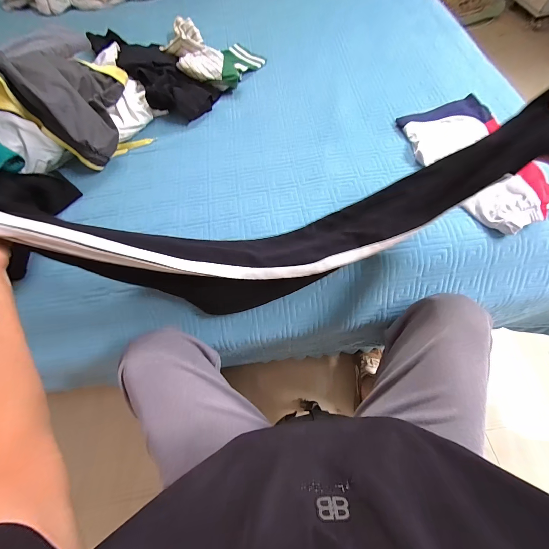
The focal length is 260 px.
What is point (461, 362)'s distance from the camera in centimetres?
41.2

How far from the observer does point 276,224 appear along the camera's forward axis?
1.795 ft

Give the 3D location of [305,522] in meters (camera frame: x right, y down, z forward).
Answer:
(0.026, 0.204, 0.218)

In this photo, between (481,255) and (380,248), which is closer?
(380,248)

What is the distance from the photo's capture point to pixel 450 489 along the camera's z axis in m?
0.213

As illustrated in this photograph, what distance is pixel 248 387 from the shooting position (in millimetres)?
859

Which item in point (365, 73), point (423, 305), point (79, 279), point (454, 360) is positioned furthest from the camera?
point (365, 73)

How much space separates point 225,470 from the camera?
271 millimetres

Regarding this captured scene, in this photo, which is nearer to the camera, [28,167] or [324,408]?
[28,167]

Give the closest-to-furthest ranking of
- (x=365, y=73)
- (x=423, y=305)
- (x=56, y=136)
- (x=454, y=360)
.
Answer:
(x=454, y=360) < (x=423, y=305) < (x=56, y=136) < (x=365, y=73)

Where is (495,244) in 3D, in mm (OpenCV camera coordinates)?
(429, -59, 515)

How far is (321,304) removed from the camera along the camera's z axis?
538mm

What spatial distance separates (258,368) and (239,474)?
2.041 ft

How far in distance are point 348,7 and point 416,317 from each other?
102.4cm

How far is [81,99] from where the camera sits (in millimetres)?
601

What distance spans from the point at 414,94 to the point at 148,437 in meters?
0.961

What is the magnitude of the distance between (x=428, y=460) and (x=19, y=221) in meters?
0.555

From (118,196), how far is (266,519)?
666 millimetres

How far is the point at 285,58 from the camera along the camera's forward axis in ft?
2.644

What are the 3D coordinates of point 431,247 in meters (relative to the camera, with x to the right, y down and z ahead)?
(0.307, -0.052, 0.517)

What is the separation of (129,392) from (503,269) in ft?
2.393

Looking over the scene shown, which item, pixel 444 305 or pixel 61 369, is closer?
pixel 444 305

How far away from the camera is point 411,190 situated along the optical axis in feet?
1.369
